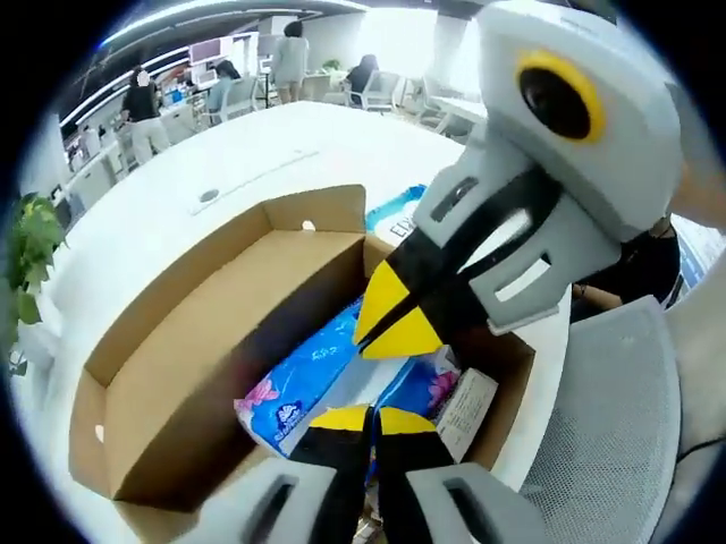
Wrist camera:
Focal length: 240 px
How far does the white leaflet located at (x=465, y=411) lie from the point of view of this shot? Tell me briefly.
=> The white leaflet located at (x=465, y=411) appears at a camera distance of 133 mm.
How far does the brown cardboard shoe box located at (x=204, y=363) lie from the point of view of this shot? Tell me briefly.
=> The brown cardboard shoe box located at (x=204, y=363) appears at a camera distance of 107 mm.
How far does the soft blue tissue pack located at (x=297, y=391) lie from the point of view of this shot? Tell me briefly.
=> The soft blue tissue pack located at (x=297, y=391) appears at a camera distance of 117 mm.
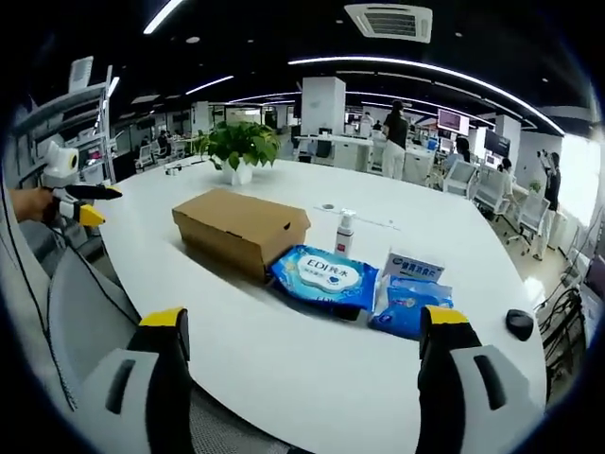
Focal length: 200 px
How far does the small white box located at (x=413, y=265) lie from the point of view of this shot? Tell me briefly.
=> The small white box located at (x=413, y=265) appears at a camera distance of 323 mm.
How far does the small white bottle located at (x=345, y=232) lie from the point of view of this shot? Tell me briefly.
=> The small white bottle located at (x=345, y=232) appears at a camera distance of 355 mm.
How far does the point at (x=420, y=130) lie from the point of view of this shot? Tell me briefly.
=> The point at (x=420, y=130) appears at a camera distance of 5061 mm.
